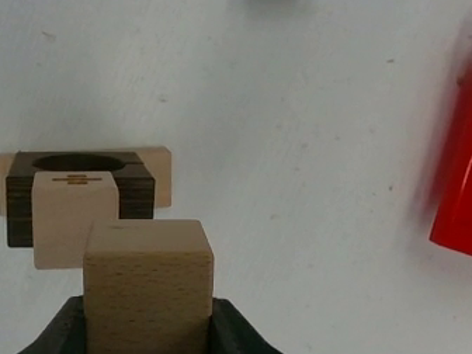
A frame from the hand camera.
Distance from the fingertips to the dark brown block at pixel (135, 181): eight centimetres.
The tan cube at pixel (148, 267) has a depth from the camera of thirteen centimetres.
